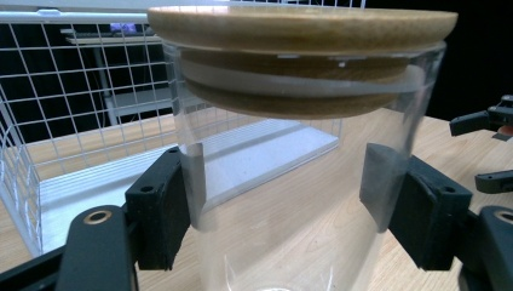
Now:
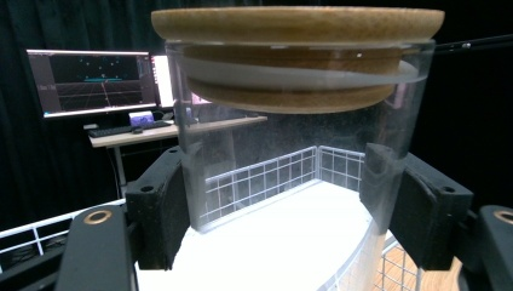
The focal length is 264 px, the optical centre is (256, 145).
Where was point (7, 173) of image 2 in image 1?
out of view
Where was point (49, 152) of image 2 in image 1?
[24, 55]
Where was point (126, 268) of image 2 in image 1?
on the gripper
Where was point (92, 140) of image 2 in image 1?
[70, 39]
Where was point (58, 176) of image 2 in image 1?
[38, 83]
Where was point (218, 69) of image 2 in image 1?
moved
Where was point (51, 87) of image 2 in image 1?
out of view
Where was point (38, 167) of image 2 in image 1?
[14, 71]
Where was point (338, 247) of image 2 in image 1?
out of view
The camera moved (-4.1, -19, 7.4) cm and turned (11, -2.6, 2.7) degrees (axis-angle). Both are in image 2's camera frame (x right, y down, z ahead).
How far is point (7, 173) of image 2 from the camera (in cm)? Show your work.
Match in image 1: out of view, so can't triangulate
Depth by eye ≈ 146.5 cm
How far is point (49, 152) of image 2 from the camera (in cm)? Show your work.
Match in image 1: (24, 55)
Lens distortion: small
Corrected for the turn = (24, 55) rotated by (-11, 2.6, -2.7) degrees = (51, 121)
Parallax in y = 121 - 152 = -31 px
Pixels from centre = 121 - 145 = -24 px
Depth = (focal length · move down - pixels from centre · move ahead) / parallax = (264 · (-19) - (-24) · 7.4) / (-31) = (-5016 - (-177.6)) / (-31) = -4838.4 / (-31) = 156.1 cm
